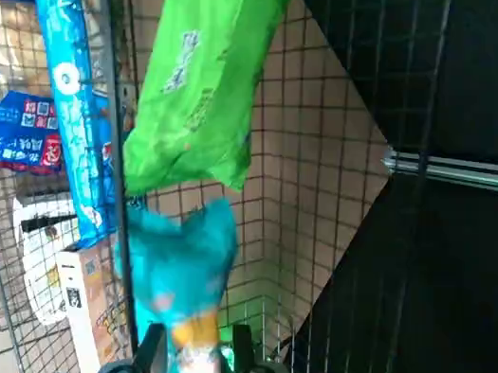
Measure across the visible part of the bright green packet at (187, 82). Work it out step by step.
Real size ≈ 4.3 cm
Opposite edges: (147, 72), (253, 100)
Size in the image = √((253 − 147)² + (100 − 72)²) = 110 px
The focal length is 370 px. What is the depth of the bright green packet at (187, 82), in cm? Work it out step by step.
Depth = focal length × real size / size in the image = 370 × 4.3 / 110 = 14.5 cm
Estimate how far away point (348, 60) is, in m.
0.69
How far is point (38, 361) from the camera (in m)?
0.52
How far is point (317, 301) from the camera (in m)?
0.90
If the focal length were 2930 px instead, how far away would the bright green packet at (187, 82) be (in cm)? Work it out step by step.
Depth = focal length × real size / size in the image = 2930 × 4.3 / 110 = 114.5 cm
